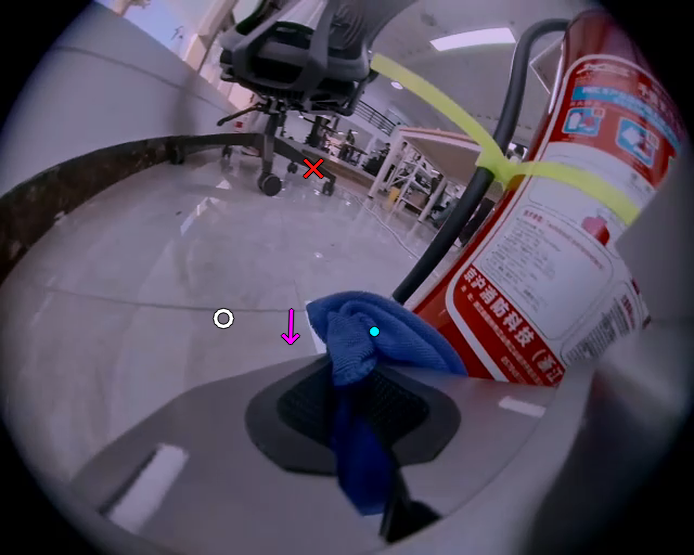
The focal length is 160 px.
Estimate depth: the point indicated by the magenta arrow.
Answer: approx. 14.5 centimeters
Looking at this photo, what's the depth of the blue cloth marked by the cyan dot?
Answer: approx. 8.0 centimeters
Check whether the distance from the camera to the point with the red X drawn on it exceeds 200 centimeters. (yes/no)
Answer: no
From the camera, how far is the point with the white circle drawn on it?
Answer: approx. 13.0 centimeters
